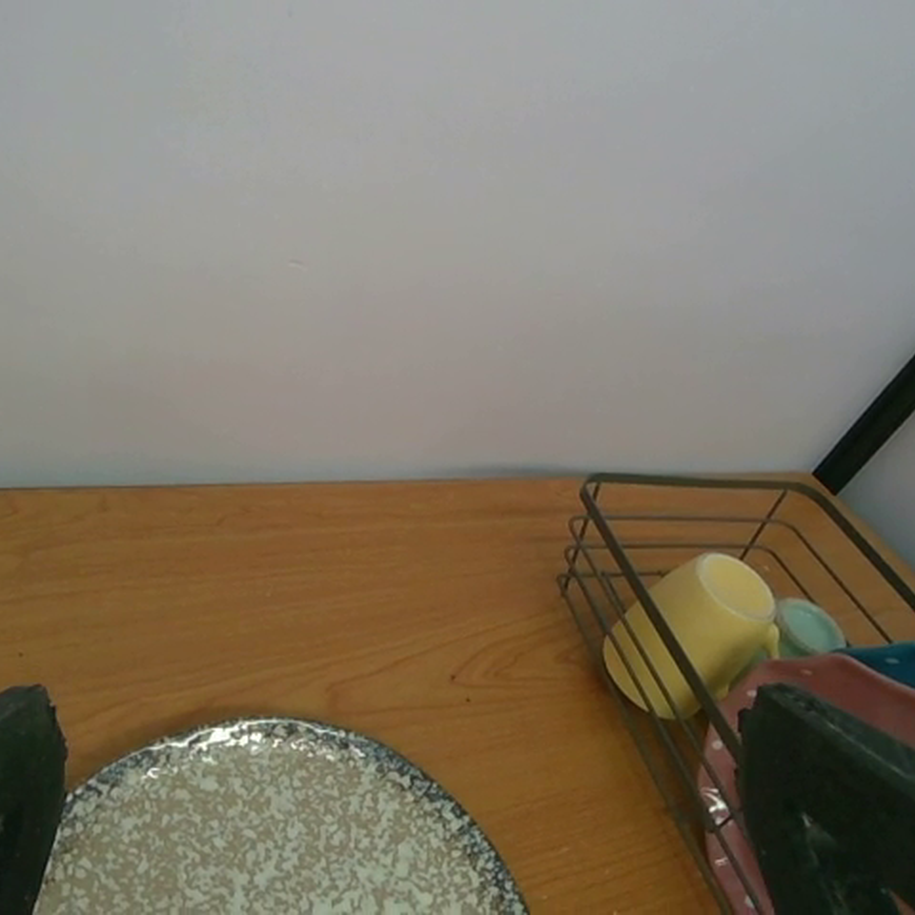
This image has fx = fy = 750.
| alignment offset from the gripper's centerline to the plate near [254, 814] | Left 7cm, then down 27cm |
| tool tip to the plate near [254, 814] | 35cm |
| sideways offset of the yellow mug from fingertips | Right 21cm |
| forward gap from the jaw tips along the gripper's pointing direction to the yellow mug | 32cm |
